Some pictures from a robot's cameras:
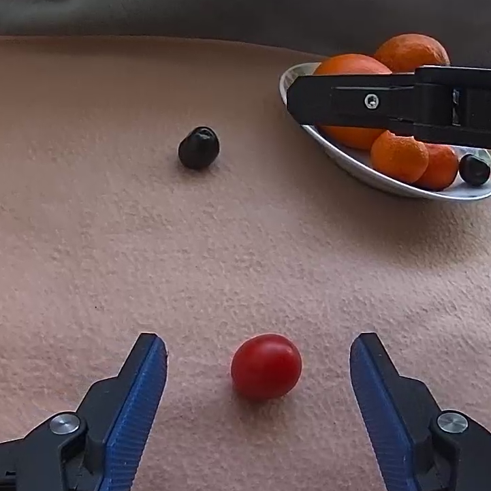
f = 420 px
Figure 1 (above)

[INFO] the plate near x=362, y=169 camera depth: 23.1 cm
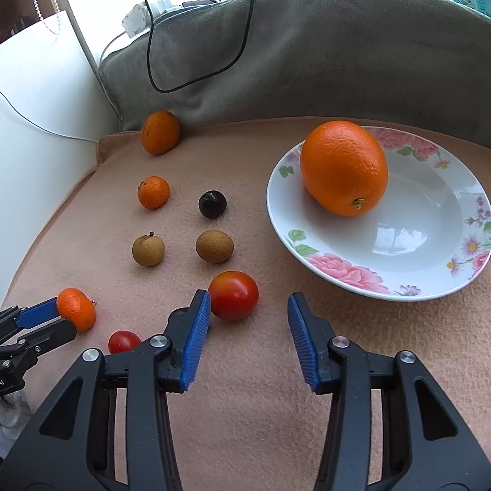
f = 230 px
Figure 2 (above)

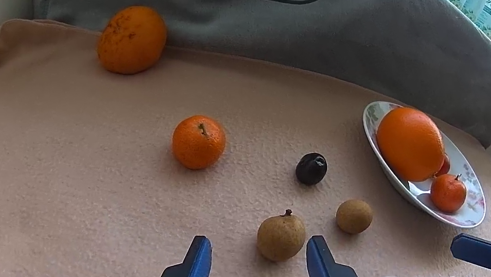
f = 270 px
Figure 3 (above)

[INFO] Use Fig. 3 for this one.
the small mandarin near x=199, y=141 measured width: 3.7 cm
